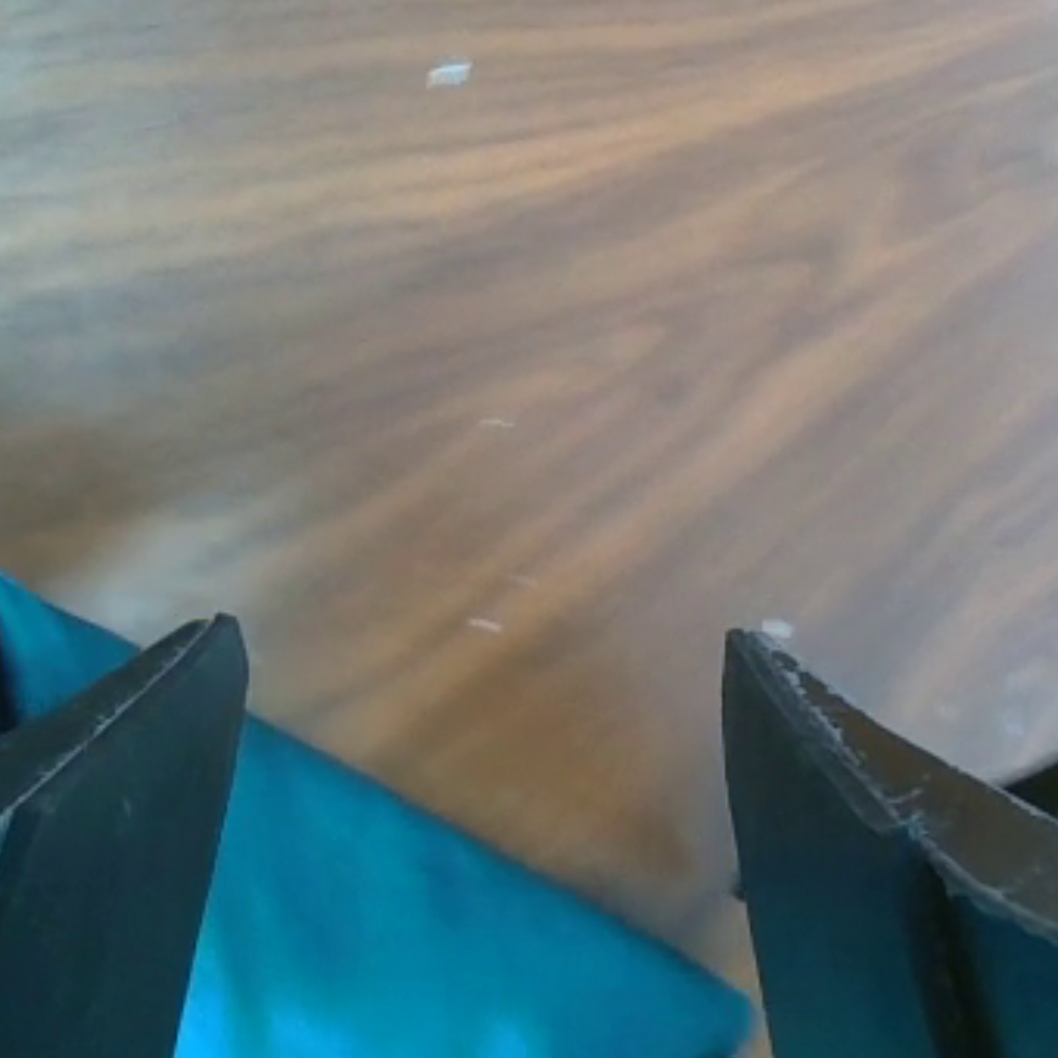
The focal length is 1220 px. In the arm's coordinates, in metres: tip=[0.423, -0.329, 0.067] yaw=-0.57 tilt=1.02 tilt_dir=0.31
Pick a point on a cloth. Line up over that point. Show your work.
Cloth: at (412, 1015)
Going straight down, the gripper lands at: (240, 580)
Offset right in the image ~ 0.016 m
Offset up in the image ~ -0.069 m
Image right, in the arm's axes = (cos(yaw), sin(yaw)) = (cos(-0.57), sin(-0.57)) = (0.842, -0.540)
Image up, in the arm's axes = (-sin(yaw), cos(yaw)) = (0.540, 0.842)
Move = offset right * image right + offset up * image up = 0.016 * (0.842, -0.540) + (-0.069) * (0.540, 0.842) = (-0.024, -0.067) m
New position = tip + move = (0.423, -0.329) + (-0.024, -0.067) = (0.399, -0.396) m
Distance to move = sqrt((-0.024)**2 + (-0.067)**2) = 0.071 m
Lined up to begin with (within 0.02 m)? 0.071 >= 0.02, so no
